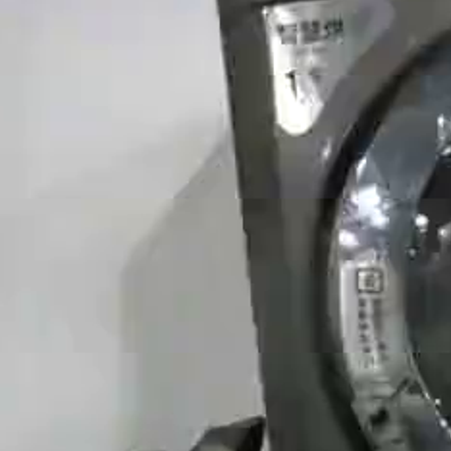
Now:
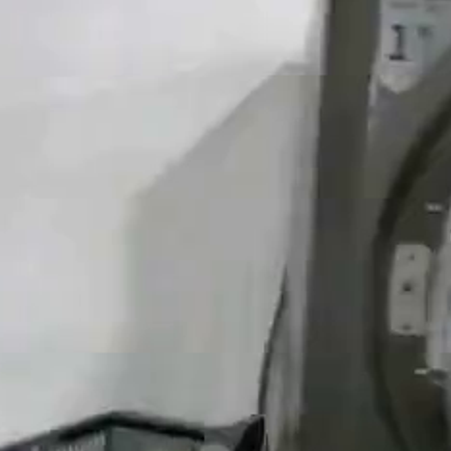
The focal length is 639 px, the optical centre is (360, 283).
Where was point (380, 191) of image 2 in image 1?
[304, 226]
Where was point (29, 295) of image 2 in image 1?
[36, 386]
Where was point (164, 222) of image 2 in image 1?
[151, 292]
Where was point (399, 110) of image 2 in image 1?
[305, 149]
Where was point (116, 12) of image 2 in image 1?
[71, 106]
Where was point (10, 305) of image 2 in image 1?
[20, 399]
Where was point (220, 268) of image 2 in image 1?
[212, 326]
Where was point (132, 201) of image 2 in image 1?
[116, 278]
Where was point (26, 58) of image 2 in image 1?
out of view
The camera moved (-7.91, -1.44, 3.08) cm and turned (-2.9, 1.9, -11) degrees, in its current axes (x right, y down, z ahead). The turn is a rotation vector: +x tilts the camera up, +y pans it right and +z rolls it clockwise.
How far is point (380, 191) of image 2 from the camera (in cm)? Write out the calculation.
Same point in image 1: (304, 226)
Lens distortion: small
With the camera's turn undone = (304, 226) rotated by (2.9, -1.9, 11) degrees = (297, 181)
Shift in x = 297 − 380 = -83 px
Pixels from centre = 297 − 360 = -63 px
Depth = (focal length × move right − pixels from centre × move ahead) ÷ shift = (639 × (-7.91) − (-63) × 3.08) ÷ (-83) = (-5054.49 − (-194.04)) ÷ (-83) = -4860.45 ÷ (-83) = 58.6 cm
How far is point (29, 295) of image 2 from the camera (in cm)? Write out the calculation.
Same point in image 1: (36, 386)
Lens distortion: small
With the camera's turn undone = (36, 386) rotated by (2.9, -1.9, 11) degrees = (0, 288)
Shift in x = 0 − 29 = -29 px
Pixels from centre = 0 − 360 = -360 px
Depth = (focal length × move right − pixels from centre × move ahead) ÷ shift = (639 × (-7.91) − (-360) × 3.08) ÷ (-29) = (-5054.49 − (-1108.8)) ÷ (-29) = -3945.69 ÷ (-29) = 136.1 cm
